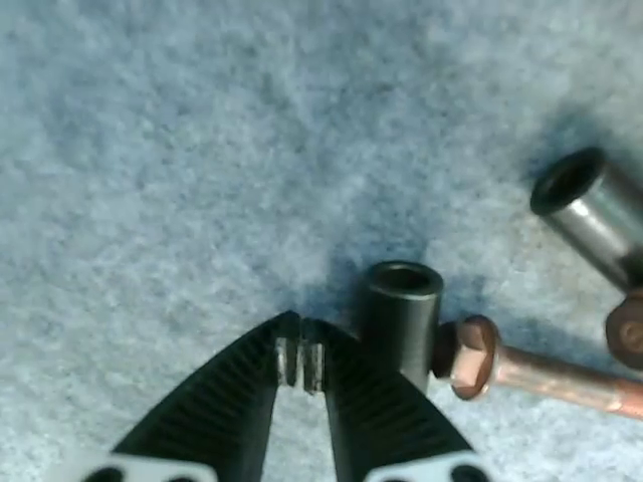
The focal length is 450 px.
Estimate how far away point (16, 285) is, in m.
0.113
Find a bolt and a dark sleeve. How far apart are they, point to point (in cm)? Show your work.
Bolt: at (544, 375), depth ≈ 11.1 cm
Dark sleeve: at (403, 311), depth ≈ 9.8 cm
Difference in the image plane ≈ 4.0 cm
Depth difference = 11.1 − 9.8 = 1.3 cm
Straight-line distance = √(difference in the image plane² + depth difference²) = √(4.0² + 1.3²) = 4.2 cm
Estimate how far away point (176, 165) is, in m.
0.100
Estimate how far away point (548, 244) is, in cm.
10.5
